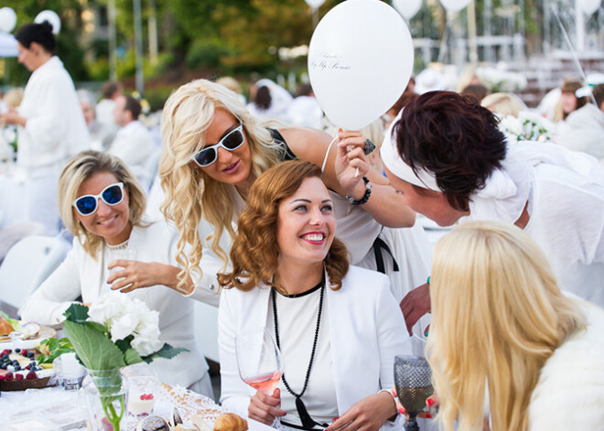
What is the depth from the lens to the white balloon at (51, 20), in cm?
713.3
